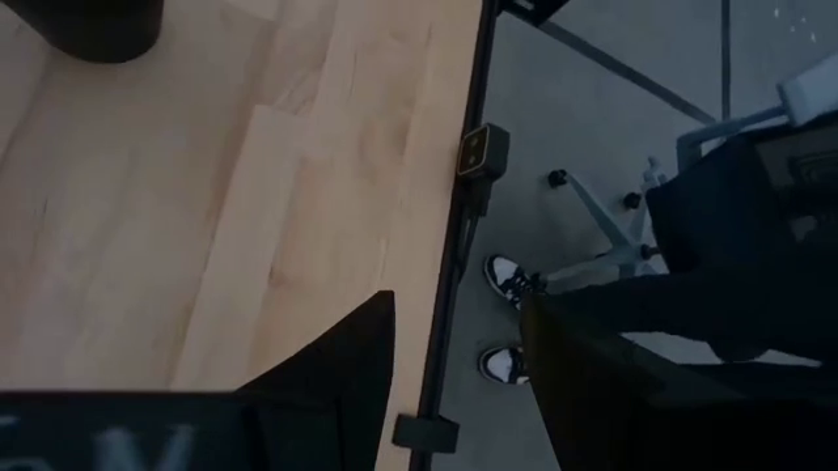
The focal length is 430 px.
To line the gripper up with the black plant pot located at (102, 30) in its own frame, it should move 206 millimetres to the left and 88 millimetres up.
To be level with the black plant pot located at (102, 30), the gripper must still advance 187 millimetres.
